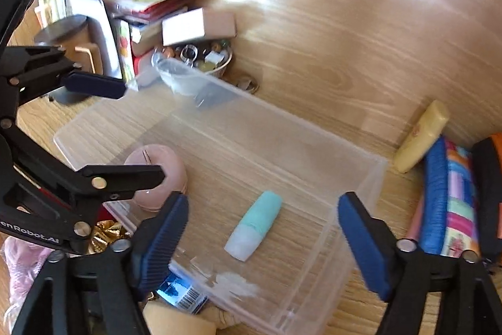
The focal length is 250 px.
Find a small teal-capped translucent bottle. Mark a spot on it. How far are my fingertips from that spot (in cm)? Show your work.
Where the fingertips would meet: at (263, 201), depth ≈ 12.9 cm
Small teal-capped translucent bottle: at (255, 224), depth ≈ 20.3 cm
Forward = object depth - fingertip depth = 20.3 - 12.9 = 7.4 cm
Right of the fingertips ≈ -0.6 cm
Down from the fingertips ≈ 4.2 cm
Total distance = √(forward² + right² + down²) = √(7.4² + (-0.6)² + 4.2²) = 8.5 cm
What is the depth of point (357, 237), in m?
0.09
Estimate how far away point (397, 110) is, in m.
0.29
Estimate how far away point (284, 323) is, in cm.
15.8
